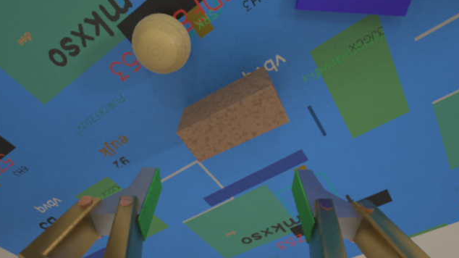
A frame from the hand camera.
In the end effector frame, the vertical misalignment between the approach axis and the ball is 5 cm up.
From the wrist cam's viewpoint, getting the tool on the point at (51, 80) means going up.
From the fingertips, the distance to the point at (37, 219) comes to 25 cm.
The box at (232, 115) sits 5 cm from the gripper's fingertips.
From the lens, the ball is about 13 cm away.
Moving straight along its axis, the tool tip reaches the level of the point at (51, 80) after 8 cm.
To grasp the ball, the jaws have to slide left.
